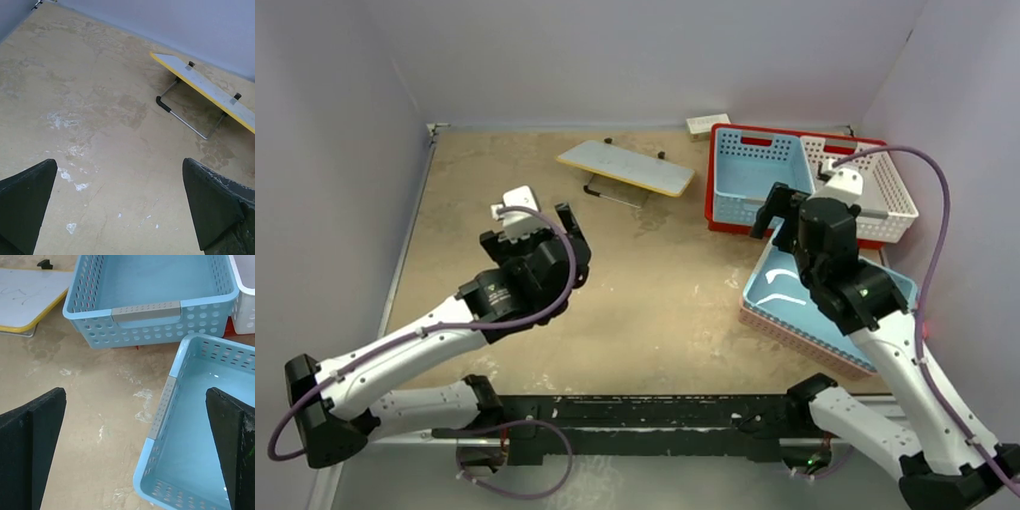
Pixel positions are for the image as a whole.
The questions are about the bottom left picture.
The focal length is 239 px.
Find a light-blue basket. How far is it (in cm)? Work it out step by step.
Position in the image: (145, 331)
Edge pixels: (71, 284), (237, 284)
Size in the image = 237 - 71 = 166 px
Actual size ≈ 21.2 cm
Depth = focal length × actual size / size in the image = 239 × 21.2 / 166 = 30.5 cm
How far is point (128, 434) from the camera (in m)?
0.407
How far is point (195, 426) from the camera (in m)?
0.374
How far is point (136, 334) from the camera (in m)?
0.320
